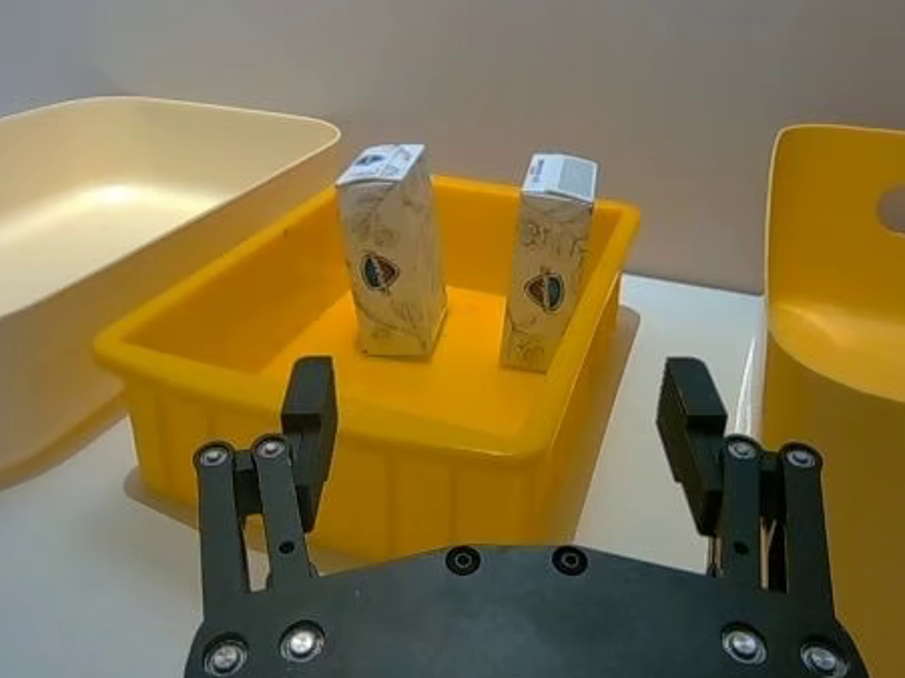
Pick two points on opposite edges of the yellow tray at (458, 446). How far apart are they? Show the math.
Physical size ≈ 24.3 cm
Opposite edges: (106, 329), (614, 394)
Size in pixels = √((614 - 106)² + (394 - 329)²) = 512 px
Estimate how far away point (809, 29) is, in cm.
44.4
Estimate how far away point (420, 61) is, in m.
0.537
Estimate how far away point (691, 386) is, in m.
0.164
